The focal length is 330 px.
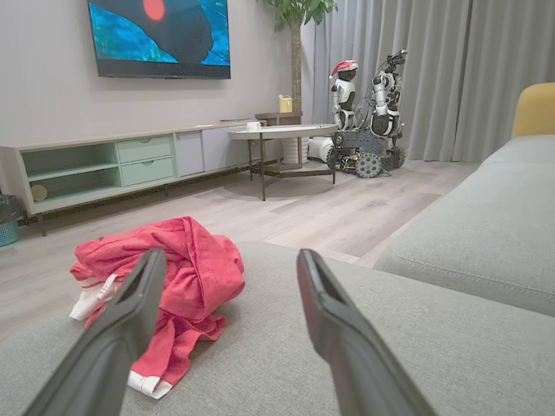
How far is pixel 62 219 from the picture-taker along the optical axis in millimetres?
1997

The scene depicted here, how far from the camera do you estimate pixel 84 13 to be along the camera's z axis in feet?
6.67

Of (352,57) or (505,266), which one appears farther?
(352,57)

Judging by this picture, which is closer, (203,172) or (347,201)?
(347,201)

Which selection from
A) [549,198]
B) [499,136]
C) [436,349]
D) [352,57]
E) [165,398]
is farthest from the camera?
[352,57]

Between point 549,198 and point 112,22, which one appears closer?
point 549,198

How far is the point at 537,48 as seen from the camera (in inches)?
117.89

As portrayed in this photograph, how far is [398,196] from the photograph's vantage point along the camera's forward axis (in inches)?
91.93

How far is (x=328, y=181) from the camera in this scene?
283.5 centimetres

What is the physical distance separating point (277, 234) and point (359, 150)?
5.612 ft

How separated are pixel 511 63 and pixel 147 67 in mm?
2961

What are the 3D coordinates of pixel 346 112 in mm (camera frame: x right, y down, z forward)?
(696, -977, 3677)

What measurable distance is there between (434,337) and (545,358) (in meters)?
0.09

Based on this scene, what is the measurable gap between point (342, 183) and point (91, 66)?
6.487 ft

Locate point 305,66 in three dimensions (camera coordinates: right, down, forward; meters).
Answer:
(0.292, -1.561, 3.906)

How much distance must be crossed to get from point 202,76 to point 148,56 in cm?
52.2

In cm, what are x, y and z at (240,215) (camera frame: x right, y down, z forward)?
(-22.7, 4.3, 202.3)

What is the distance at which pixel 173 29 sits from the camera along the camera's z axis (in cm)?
247.0

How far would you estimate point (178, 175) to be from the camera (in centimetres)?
237.6

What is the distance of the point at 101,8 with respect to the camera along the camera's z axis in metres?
2.05

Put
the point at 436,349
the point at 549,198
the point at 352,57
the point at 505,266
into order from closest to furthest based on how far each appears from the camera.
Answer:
the point at 436,349, the point at 505,266, the point at 549,198, the point at 352,57

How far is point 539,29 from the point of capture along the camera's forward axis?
2.96 m

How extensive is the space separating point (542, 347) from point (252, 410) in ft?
0.95
